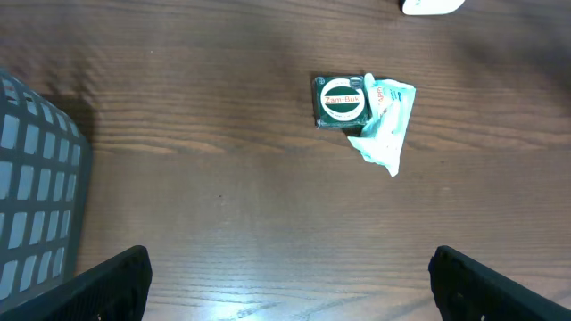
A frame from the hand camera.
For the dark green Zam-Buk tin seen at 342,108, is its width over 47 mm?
yes
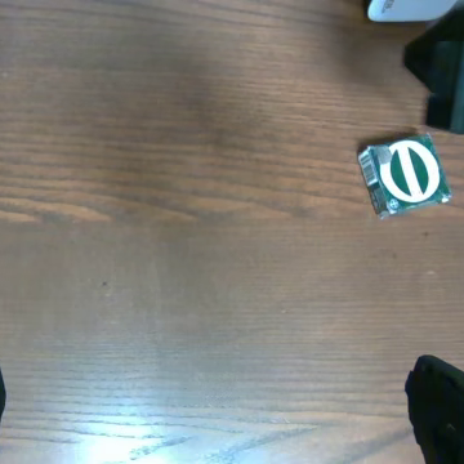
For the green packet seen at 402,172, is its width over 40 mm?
yes
